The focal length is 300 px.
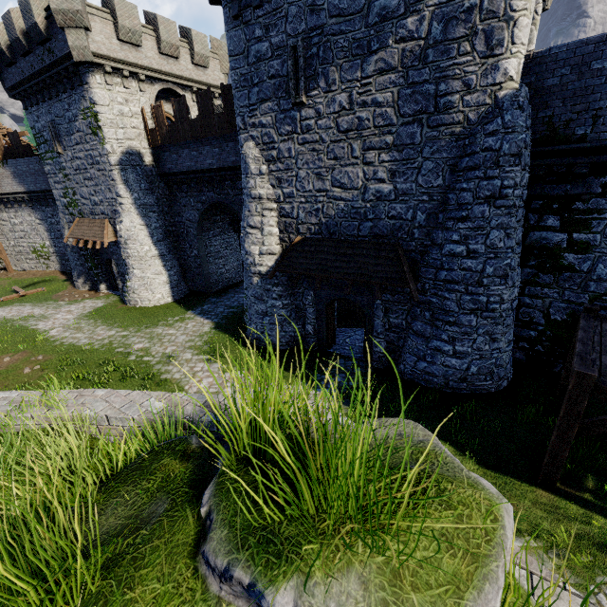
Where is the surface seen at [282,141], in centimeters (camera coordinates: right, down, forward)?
(-83, -630, 1182)

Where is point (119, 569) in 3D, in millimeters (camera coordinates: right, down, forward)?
(-1085, 1565, 1785)

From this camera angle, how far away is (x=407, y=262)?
10.6 m

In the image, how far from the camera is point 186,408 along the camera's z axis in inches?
155

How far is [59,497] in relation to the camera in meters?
2.57

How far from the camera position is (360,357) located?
13672 millimetres

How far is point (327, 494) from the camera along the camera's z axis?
1816 millimetres

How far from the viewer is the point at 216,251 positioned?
22.7 m

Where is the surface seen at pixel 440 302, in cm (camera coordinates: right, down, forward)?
(458, -5, 1013)

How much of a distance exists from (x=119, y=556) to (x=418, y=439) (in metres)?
2.27

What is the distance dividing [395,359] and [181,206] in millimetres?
17500

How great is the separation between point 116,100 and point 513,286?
73.3 feet

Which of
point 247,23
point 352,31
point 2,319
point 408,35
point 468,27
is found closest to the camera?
point 468,27

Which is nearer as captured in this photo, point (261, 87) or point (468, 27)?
point (468, 27)

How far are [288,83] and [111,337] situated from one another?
50.5ft

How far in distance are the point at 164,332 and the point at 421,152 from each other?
15252mm

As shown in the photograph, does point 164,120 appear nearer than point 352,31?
No

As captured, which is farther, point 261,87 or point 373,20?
point 261,87

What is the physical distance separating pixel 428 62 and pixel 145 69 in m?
17.9

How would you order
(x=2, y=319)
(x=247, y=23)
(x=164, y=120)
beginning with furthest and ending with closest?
(x=2, y=319)
(x=164, y=120)
(x=247, y=23)

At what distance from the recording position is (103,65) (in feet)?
54.8

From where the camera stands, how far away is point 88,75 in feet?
54.4

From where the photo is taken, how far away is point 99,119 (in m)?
17.4
